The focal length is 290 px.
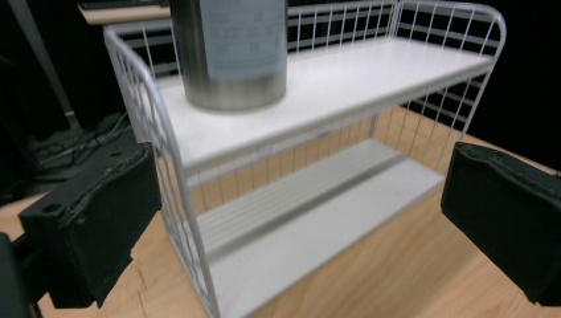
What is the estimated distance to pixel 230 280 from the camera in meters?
0.316

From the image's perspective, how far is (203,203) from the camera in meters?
0.416

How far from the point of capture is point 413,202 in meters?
0.423

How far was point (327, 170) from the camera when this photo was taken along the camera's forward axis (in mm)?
480

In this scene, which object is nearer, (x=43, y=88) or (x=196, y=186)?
(x=196, y=186)

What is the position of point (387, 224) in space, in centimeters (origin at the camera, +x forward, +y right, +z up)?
(39.3, 14.8, -9.1)

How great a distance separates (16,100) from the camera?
169.8 centimetres

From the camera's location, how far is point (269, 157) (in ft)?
1.673

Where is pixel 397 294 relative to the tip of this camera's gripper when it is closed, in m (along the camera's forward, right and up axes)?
(0.198, 0.119, -0.142)

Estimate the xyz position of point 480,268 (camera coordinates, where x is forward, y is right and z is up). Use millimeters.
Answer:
(338, 240, -131)

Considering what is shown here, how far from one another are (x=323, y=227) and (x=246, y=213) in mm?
106

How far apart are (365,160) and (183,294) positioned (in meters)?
0.352

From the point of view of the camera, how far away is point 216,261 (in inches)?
13.17

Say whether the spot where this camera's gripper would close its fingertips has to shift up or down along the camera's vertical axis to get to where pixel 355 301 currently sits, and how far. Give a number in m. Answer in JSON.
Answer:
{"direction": "down", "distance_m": 0.146}

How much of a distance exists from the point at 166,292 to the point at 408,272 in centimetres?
27.6

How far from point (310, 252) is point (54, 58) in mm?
2060

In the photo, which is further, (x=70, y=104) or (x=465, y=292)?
(x=70, y=104)

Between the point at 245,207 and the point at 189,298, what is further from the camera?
the point at 245,207

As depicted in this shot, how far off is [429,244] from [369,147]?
0.714ft

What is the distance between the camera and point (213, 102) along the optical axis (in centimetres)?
24.0

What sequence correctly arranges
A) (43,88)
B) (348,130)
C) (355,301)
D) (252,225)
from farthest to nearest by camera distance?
(43,88)
(348,130)
(252,225)
(355,301)

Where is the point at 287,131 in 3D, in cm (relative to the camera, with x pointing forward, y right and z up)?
(21.7, 0.7, 2.0)

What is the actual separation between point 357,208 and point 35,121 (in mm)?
2200

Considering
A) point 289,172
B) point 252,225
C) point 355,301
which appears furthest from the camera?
point 289,172

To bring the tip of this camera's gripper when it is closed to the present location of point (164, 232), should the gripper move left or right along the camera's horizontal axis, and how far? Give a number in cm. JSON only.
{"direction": "left", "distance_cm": 16.4}

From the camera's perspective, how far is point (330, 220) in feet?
1.274

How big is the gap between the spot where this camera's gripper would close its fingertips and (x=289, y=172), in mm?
363
